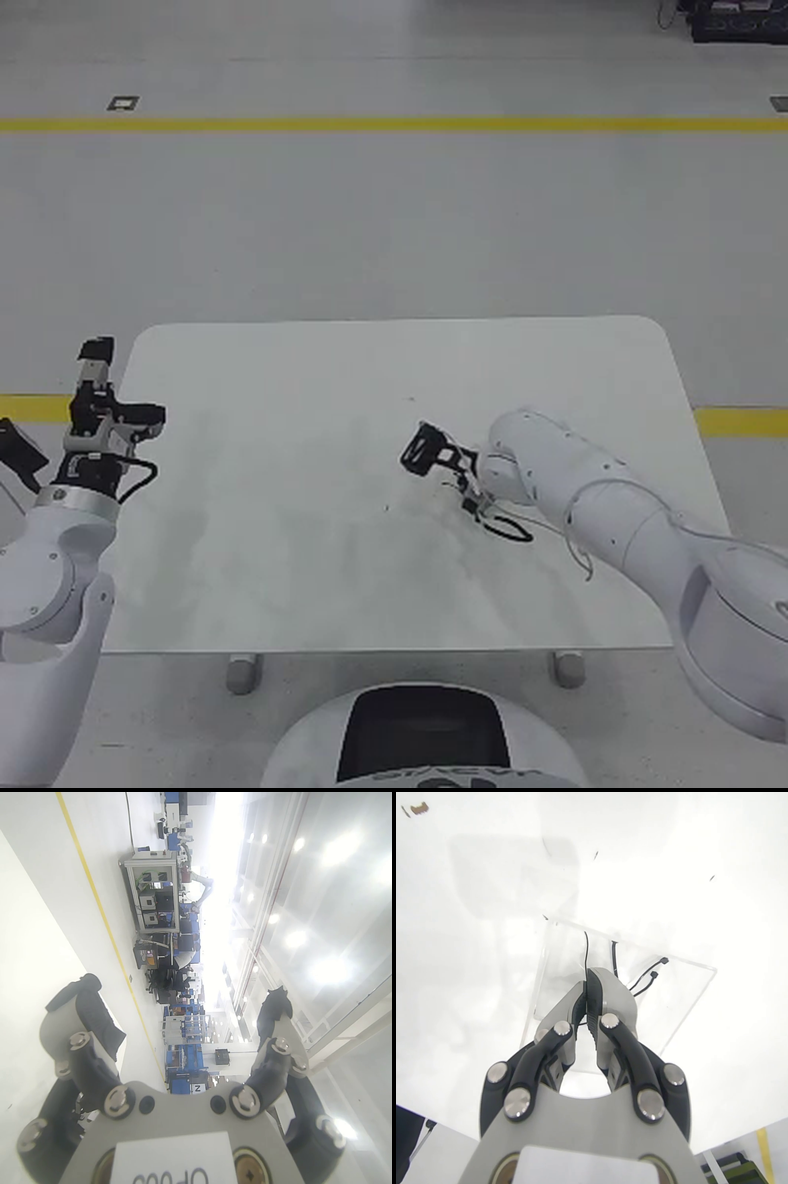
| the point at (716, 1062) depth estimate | 0.211 meters |
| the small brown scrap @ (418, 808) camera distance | 0.079 meters |
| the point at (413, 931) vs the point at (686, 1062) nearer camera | the point at (413, 931) |
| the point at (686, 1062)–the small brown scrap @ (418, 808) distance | 0.286 meters |
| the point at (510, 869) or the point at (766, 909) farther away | the point at (766, 909) |
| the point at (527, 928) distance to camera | 0.114 meters |
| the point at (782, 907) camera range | 0.129 meters |
